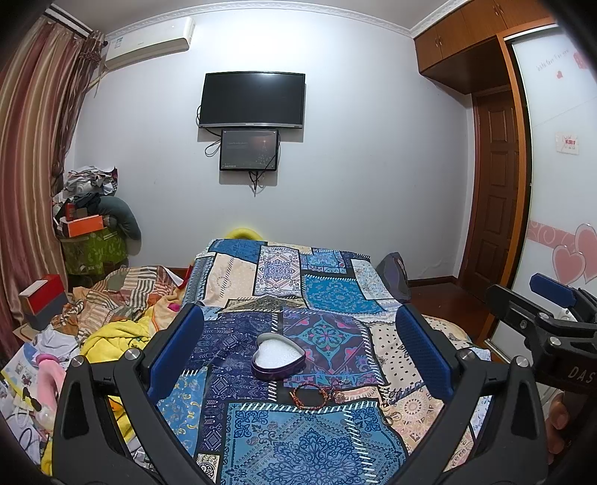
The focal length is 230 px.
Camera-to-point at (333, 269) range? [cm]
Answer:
94 cm
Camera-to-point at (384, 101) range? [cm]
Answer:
153 cm
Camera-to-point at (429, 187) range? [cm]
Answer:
177 cm
